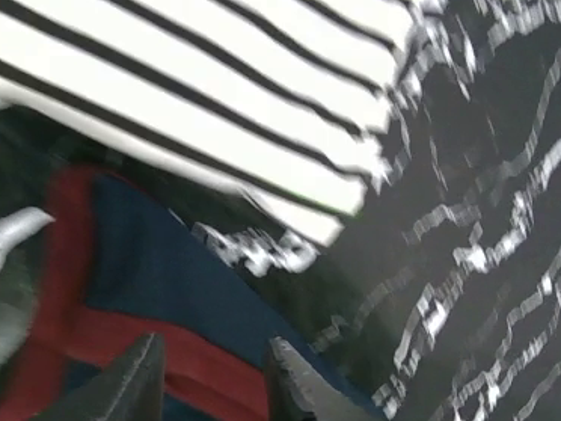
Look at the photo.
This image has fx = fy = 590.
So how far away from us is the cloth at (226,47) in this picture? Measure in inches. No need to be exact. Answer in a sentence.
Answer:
Its depth is about 8 inches.
